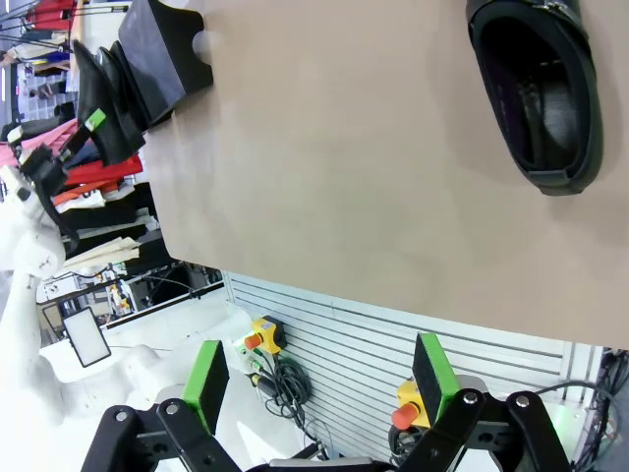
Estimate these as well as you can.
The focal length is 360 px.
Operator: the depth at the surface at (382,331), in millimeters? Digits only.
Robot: 663
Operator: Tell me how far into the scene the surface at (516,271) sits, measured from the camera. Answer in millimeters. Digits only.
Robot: 303
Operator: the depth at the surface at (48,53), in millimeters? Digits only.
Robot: 2915
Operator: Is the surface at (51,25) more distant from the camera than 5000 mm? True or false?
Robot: false
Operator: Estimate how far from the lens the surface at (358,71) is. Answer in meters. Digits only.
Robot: 0.370
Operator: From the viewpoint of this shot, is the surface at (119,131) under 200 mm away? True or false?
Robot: false
